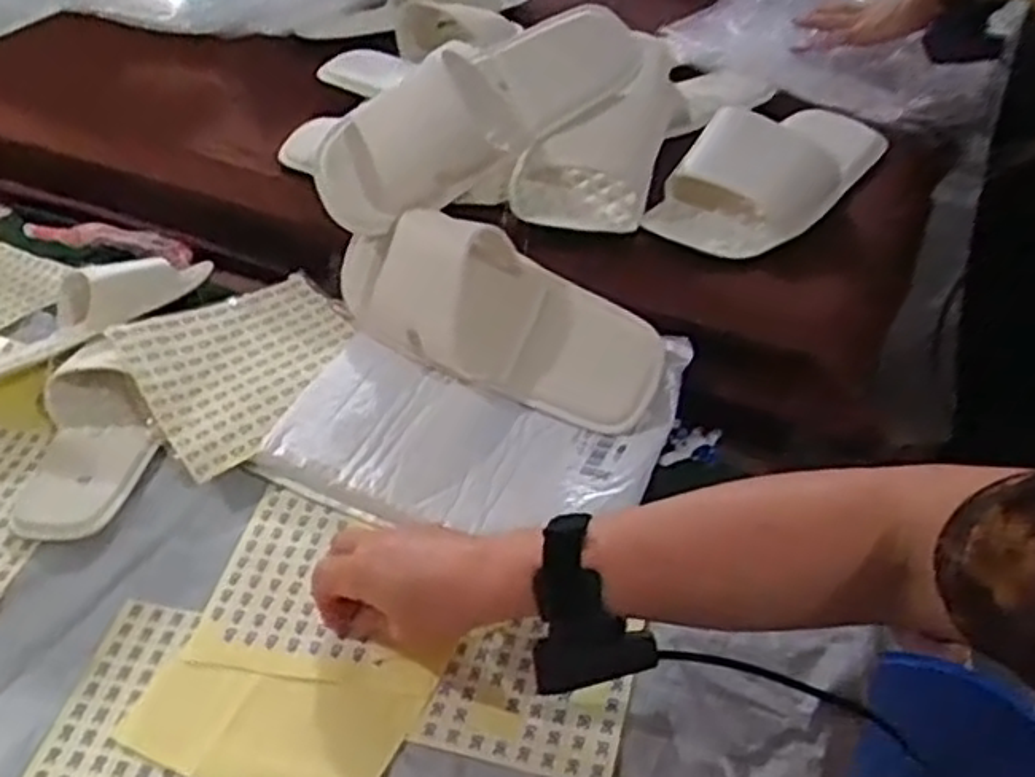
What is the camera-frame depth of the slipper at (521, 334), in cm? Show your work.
Edge pixels: (348, 248), (660, 380)
Actual size across the view ≈ 26.2 cm
Size in the image = √((660 − 348)² + (380 − 248)²) = 339 px
Focal length ≈ 950 px
Distance = focal length × actual size / size in the image = 950 × 26.2 / 339 = 73.4 cm
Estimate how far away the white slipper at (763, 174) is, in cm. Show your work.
Edge pixels: (640, 225), (887, 141)
Actual size across the view ≈ 21.2 cm
Size in the image = √((887 − 640)² + (225 − 141)²) = 261 px
Distance = focal length × actual size / size in the image = 950 × 21.2 / 261 = 77.2 cm
